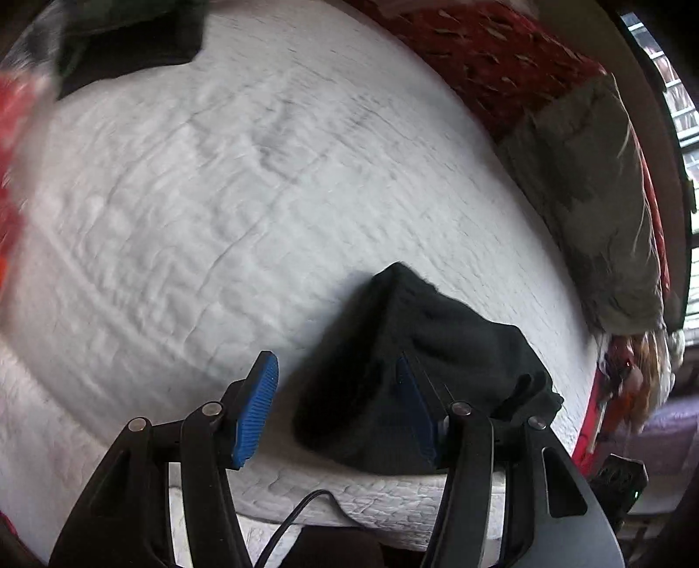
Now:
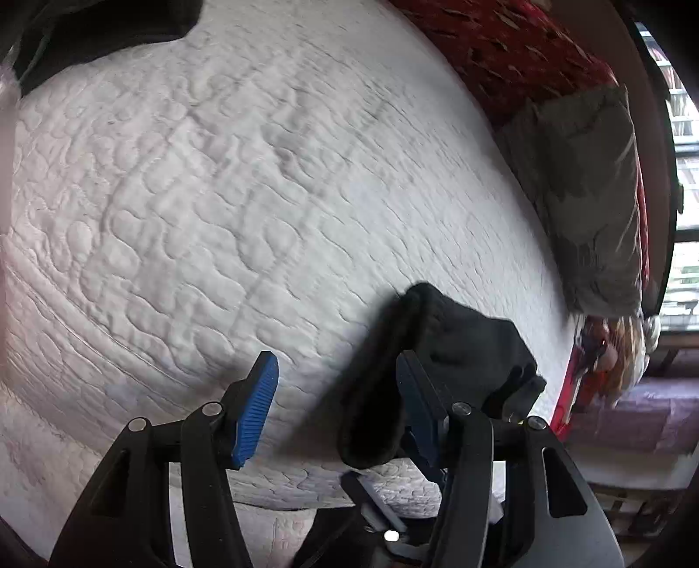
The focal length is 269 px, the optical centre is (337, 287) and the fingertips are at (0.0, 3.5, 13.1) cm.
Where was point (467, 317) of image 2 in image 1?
[457, 308]
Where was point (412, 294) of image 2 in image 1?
[385, 272]
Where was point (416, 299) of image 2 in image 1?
[387, 274]
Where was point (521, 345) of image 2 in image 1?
[529, 352]
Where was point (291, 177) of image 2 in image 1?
[269, 167]
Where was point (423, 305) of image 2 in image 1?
[395, 278]
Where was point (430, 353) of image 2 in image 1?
[410, 336]
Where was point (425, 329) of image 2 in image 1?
[396, 301]
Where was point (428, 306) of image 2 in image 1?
[400, 279]
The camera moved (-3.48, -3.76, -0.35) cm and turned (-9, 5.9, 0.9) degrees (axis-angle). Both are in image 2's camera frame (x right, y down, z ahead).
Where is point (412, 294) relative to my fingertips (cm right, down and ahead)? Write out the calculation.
Match in image 1: (385, 272)
Lens distortion: small
Corrected for the turn = (385, 272) rotated by (9, -5.9, -0.9) degrees = (357, 229)
Parallax in y = 229 - 294 = -65 px
Pixels from centre = 229 - 287 = -58 px
Depth = (focal length · move down - pixels from centre · move ahead) / parallax = (269 · (-3.76) - (-58) · (-0.35)) / (-65) = (-1011.44 - 20.3) / (-65) = -1031.74 / (-65) = 15.9 cm
Right of the camera = (x - centre x) · depth / focal length = (412 - 337) · 15.9 / 269 = 4.4 cm
Down from the camera = (y - centre y) · depth / focal length = (294 - 287) · 15.9 / 269 = 0.4 cm
Offset = (right, down, depth) - fingertips = (4.4, 0.4, 15.9) - (0.0, 3.5, 13.1) = (4.4, -3.1, 2.8) cm
If I closed now, would that point be between the fingertips? no
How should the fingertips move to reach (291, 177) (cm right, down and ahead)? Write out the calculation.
Match in image 1: (269, 167)
Lens distortion: too large to triangulate
Depth by eye ≈ 14.3 cm
Right of the camera ≈ -2.6 cm
Down from the camera ≈ -6.3 cm
Offset = (right, down, depth) - fingertips = (-2.6, -6.3, 14.3) - (0.0, 3.5, 13.1) = (-2.6, -9.8, 1.2) cm
If I closed now, would that point be between the fingertips? no
